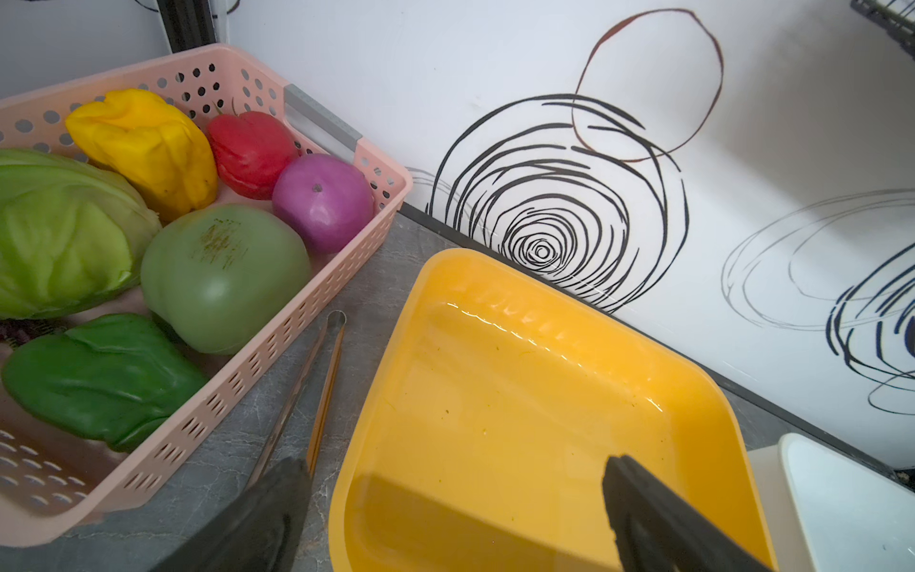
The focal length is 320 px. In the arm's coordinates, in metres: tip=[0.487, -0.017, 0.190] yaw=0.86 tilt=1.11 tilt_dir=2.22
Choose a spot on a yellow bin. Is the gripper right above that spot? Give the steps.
Yellow bin: at (519, 388)
Where the gripper would land: (360, 499)
Gap right in the picture ≈ 0.145 m
Gap up in the picture ≈ 0.092 m
Picture right, in the arm's axes = (cos(yaw), sin(yaw)) = (cos(0.86), sin(0.86)) = (0.652, 0.758)
Picture up, in the arm's axes = (-sin(yaw), cos(yaw)) = (-0.758, 0.652)
Move = gap right * picture right + gap up * picture up = 0.145 * (0.652, 0.758) + 0.092 * (-0.758, 0.652) = (0.025, 0.170) m
Target = tip + move = (0.487, -0.017) + (0.025, 0.170) = (0.512, 0.153) m
Distance to move = sqrt(0.025^2 + 0.170^2) = 0.172 m
Lined up (within 0.02 m)? 0.172 >= 0.02, so no
